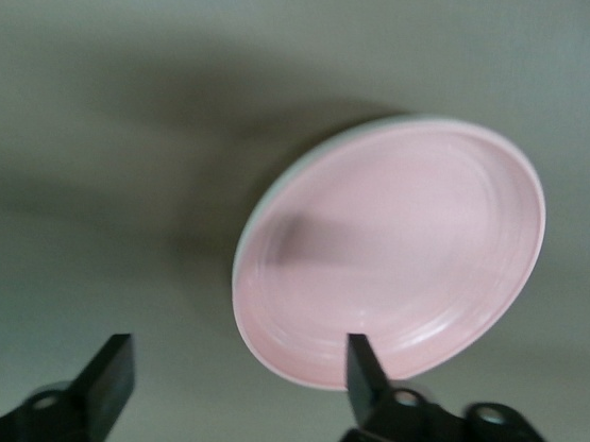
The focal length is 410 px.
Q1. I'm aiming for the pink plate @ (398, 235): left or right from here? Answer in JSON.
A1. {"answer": "right"}

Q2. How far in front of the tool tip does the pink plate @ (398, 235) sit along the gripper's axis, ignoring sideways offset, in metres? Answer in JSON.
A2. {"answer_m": 0.102}

